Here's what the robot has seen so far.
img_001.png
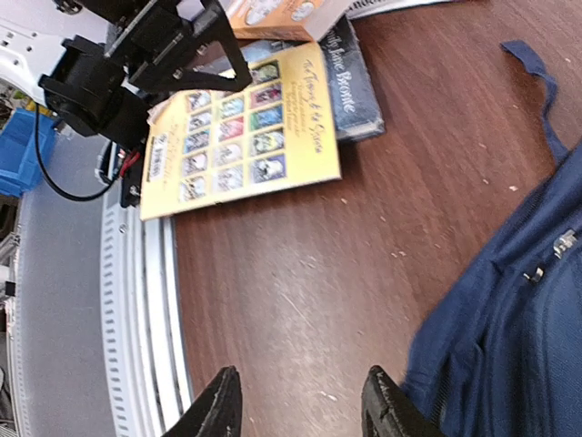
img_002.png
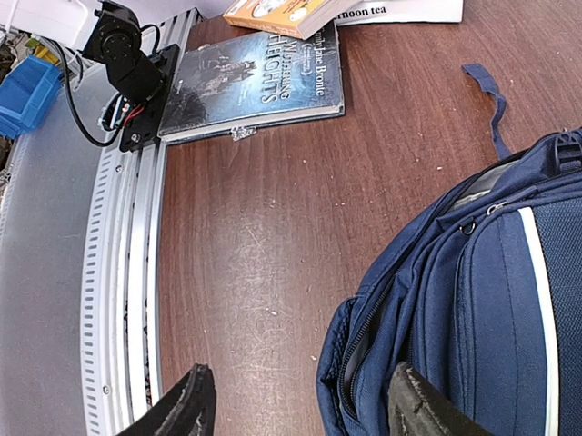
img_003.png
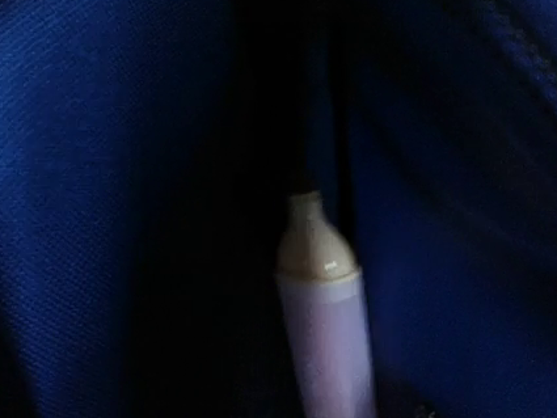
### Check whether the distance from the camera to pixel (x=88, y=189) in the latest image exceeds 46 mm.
Yes.

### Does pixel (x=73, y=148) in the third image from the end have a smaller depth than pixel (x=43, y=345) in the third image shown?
No.

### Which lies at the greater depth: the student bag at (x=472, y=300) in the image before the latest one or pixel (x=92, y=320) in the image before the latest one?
pixel (x=92, y=320) in the image before the latest one

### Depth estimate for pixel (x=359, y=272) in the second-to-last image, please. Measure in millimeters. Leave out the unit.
245

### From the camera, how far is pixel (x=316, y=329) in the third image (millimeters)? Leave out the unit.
86

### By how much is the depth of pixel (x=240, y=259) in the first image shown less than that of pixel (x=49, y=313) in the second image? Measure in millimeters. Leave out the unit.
74

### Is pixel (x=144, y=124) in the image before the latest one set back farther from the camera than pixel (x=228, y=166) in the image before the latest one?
Yes.

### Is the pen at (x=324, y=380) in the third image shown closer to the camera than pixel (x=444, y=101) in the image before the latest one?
Yes.

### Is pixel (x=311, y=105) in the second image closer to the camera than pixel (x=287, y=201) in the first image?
No.

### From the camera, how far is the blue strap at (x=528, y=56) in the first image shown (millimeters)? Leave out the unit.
191

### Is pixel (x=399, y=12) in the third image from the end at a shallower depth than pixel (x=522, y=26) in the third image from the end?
No.

